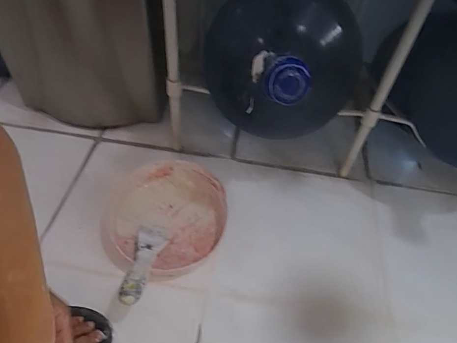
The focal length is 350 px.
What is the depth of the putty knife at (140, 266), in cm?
54.0
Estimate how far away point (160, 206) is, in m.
0.578
